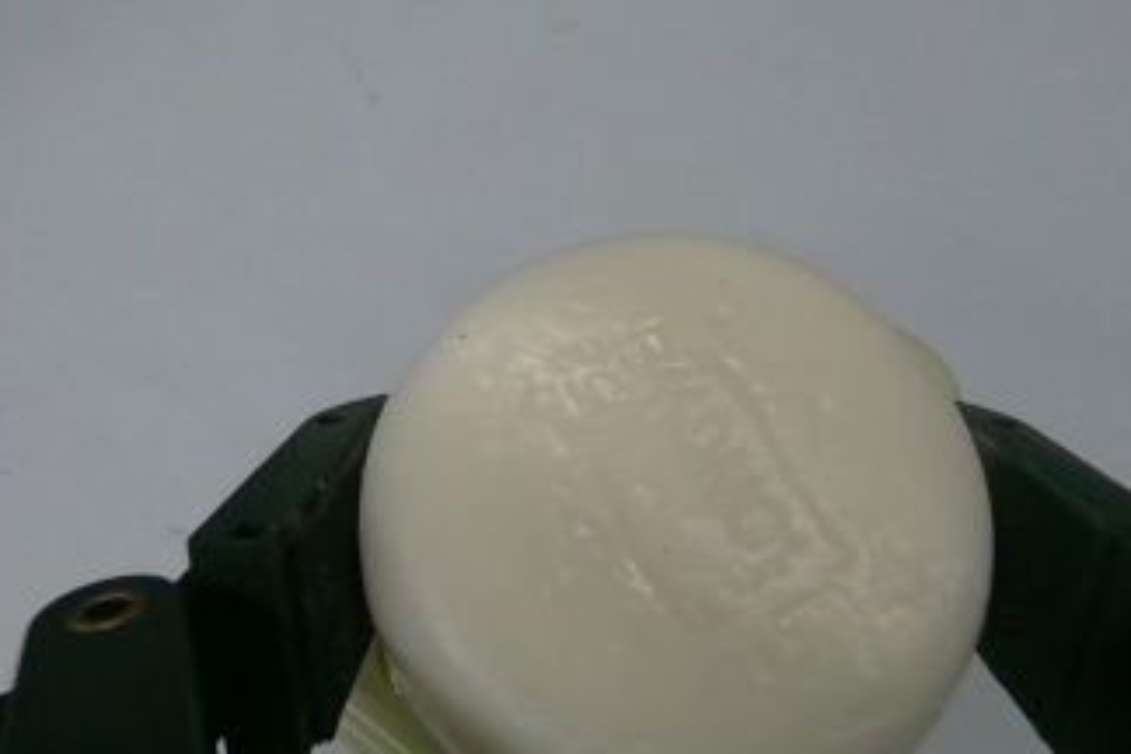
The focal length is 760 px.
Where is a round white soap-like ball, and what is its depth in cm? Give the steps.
Location: (678, 500)
Edge pixels: (361, 535), (989, 535)
Span in pixels = 989 - 361 = 628 px
Physical span: about 6.4 cm
Depth = focal length * physical span / span in pixels = 760 * 6.4 / 628 = 7.7 cm
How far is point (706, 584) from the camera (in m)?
0.071
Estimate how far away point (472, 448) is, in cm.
7.8
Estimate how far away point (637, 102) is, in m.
0.243
